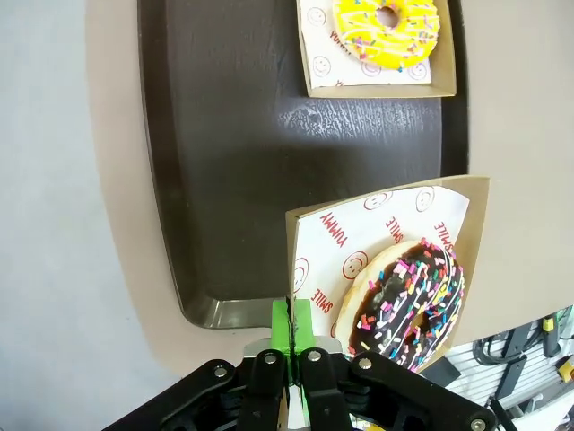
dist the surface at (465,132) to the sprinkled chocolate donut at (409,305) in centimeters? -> That's roughly 18.6 centimeters.
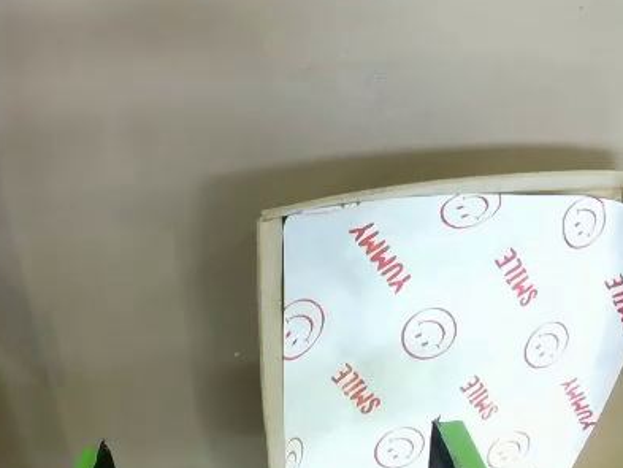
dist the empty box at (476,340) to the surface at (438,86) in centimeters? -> That's roughly 8.0 centimeters.
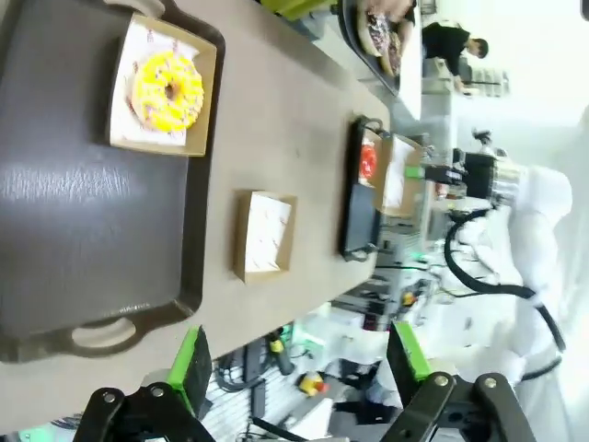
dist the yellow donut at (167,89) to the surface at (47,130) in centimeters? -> That's roughly 14.3 centimeters.
